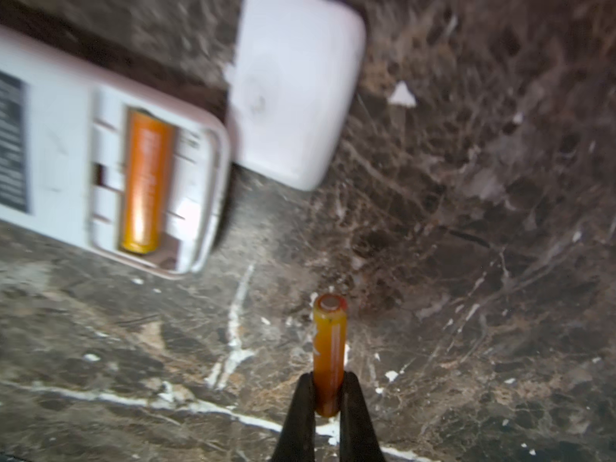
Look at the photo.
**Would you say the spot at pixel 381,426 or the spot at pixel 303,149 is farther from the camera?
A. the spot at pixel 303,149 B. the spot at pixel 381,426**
B

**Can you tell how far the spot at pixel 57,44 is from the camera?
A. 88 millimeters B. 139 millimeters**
A

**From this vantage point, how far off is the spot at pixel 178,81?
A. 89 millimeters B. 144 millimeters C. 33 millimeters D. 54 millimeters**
A

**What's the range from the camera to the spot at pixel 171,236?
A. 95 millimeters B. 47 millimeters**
A

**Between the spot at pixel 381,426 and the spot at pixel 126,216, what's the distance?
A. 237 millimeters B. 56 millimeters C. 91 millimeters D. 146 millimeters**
D

